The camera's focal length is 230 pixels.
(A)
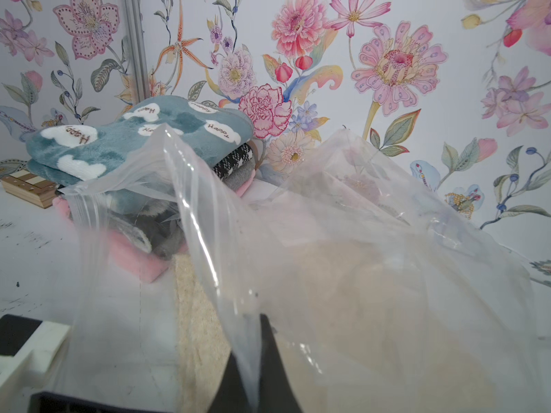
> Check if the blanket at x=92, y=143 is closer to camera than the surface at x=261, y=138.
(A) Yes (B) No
(A) Yes
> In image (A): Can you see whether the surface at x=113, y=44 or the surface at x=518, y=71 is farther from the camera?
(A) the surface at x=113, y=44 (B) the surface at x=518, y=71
(A) the surface at x=113, y=44
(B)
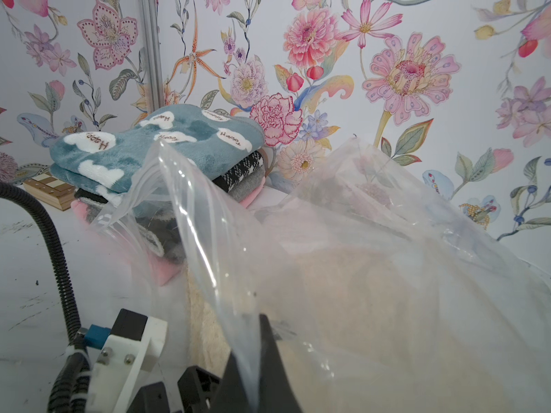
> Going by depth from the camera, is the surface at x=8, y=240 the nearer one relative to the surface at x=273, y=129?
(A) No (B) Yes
(B) Yes
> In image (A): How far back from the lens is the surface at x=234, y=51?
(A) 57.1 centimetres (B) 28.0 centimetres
(A) 57.1 centimetres
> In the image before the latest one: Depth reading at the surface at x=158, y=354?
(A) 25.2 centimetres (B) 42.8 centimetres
(A) 25.2 centimetres
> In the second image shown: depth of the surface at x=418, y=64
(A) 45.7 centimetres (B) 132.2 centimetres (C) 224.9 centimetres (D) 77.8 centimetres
(A) 45.7 centimetres
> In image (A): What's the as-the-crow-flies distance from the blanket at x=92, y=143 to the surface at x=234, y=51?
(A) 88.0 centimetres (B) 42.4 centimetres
(B) 42.4 centimetres
